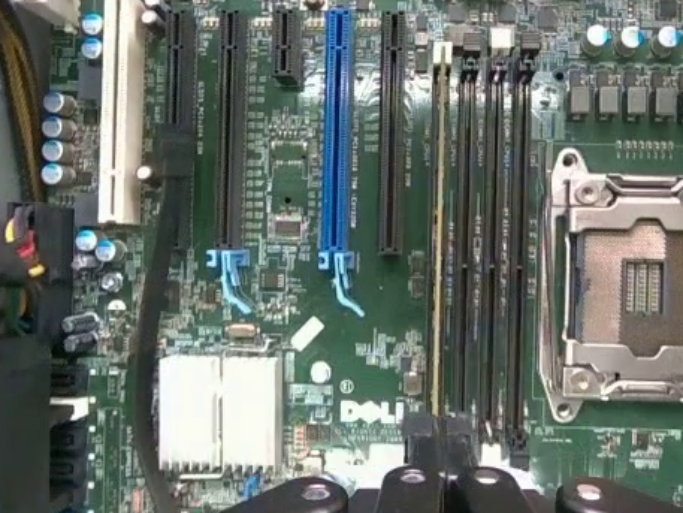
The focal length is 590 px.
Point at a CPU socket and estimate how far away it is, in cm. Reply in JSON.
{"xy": [644, 256], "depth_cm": 22.0}
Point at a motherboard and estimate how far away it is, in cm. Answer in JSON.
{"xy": [499, 174], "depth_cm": 22.1}
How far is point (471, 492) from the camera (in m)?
0.11
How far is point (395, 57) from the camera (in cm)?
22.1
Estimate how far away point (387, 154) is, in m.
0.22
